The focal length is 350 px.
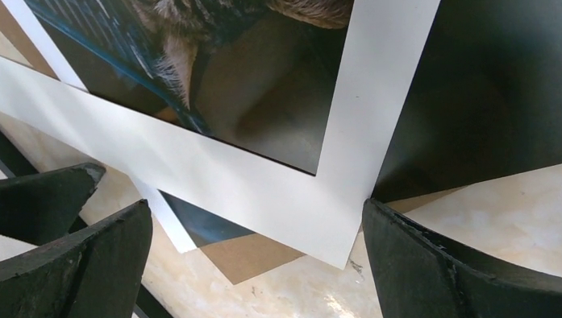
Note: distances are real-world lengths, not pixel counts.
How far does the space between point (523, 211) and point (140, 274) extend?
0.142 metres

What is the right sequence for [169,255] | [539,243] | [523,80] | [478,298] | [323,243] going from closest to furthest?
1. [478,298]
2. [523,80]
3. [539,243]
4. [323,243]
5. [169,255]

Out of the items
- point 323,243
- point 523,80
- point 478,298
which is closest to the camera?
point 478,298

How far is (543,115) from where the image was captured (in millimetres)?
110

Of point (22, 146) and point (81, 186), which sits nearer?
point (81, 186)

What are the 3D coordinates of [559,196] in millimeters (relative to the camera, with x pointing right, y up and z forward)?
(93, -12, 120)

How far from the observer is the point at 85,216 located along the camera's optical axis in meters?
0.281

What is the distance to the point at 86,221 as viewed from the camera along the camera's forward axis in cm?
28.5

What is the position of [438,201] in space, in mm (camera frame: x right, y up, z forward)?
(62, -17, 139)

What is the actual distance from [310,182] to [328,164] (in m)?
0.014

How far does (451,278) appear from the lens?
0.081 metres

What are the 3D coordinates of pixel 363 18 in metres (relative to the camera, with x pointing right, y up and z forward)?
(0.027, 0.047, 0.117)

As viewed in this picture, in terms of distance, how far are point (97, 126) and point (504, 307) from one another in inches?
8.64

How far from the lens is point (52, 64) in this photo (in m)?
0.200

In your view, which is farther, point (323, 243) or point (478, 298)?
point (323, 243)

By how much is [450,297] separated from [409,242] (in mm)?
23

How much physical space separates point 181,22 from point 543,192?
0.152 meters

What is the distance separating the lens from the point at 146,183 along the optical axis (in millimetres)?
219

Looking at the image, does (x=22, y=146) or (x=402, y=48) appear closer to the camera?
(x=402, y=48)

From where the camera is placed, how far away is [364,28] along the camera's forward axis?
11.9cm

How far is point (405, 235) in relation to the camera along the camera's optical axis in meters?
0.106

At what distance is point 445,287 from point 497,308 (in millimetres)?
18

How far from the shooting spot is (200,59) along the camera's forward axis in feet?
0.504
